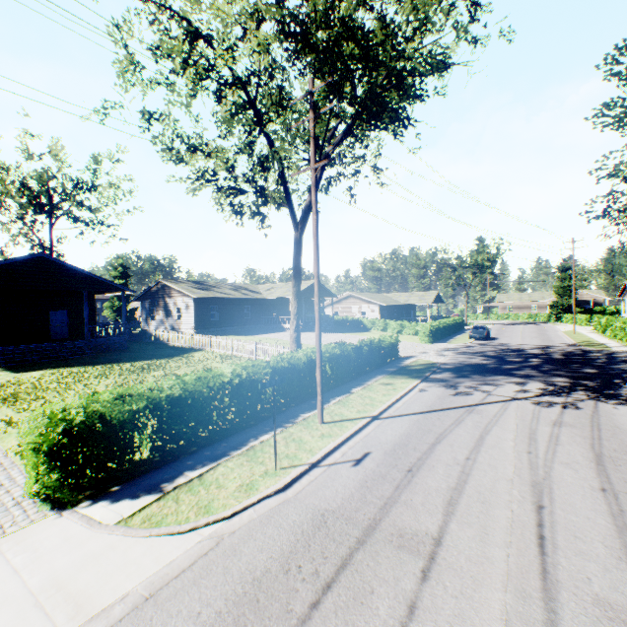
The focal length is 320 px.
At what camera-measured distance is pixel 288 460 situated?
27.6ft

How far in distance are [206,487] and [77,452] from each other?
282 cm

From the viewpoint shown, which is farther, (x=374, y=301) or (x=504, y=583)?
(x=374, y=301)

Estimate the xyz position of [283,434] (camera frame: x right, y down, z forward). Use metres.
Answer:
(-0.98, 3.93, 10.20)

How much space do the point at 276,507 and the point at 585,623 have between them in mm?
4959

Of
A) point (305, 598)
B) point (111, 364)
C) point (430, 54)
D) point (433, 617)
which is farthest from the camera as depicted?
point (111, 364)

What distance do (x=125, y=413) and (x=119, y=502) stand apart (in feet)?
6.23

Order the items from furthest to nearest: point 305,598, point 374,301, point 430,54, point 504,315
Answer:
point 504,315 > point 374,301 > point 430,54 > point 305,598

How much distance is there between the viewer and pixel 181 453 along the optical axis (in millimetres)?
8984

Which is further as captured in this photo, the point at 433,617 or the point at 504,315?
the point at 504,315

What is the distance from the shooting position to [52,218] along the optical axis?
36670 mm

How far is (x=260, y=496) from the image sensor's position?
269 inches

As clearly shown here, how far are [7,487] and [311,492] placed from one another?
7092mm

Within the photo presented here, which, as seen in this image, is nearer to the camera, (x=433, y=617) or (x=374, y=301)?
(x=433, y=617)

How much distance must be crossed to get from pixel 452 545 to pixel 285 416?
7349 mm

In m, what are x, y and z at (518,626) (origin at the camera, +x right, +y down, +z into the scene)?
(2.61, 4.00, 4.02)

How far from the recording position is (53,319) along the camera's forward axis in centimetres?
2437

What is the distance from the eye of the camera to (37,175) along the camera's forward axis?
3193 cm

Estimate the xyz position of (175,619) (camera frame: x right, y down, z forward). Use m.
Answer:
(-1.85, 4.12, 4.23)

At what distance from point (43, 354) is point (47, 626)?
20.7 m

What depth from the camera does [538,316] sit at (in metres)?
66.8

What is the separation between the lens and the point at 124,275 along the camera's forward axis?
59194 millimetres

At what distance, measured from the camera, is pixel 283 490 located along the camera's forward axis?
7227 millimetres
